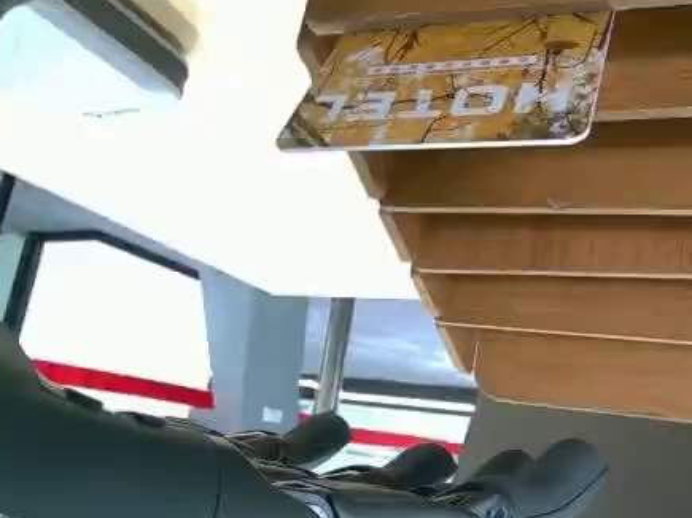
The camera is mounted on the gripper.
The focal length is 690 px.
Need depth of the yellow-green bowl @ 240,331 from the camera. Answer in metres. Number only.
No yellow-green bowl in this image
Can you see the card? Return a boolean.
True
